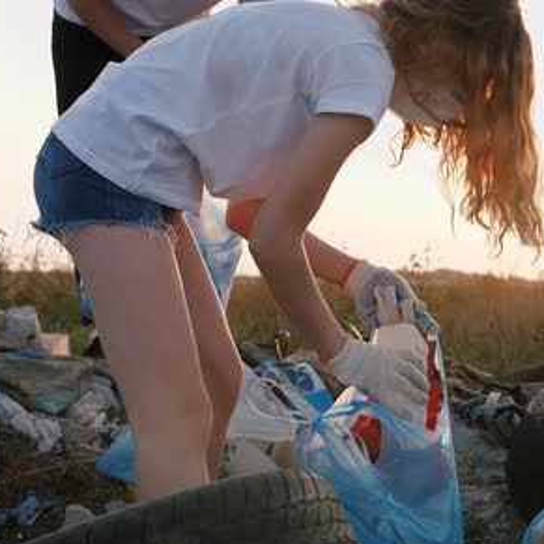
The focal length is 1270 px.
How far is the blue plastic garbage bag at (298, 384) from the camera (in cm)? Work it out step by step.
Edge pixels: (261, 363), (330, 407)
Actual size ≈ 27.6 cm
Size in the image = sqrt((330 - 261)^2 + (407 - 363)^2) = 82 px
Depth = focal length * actual size / size in the image = 1270 * 27.6 / 82 = 427.5 cm
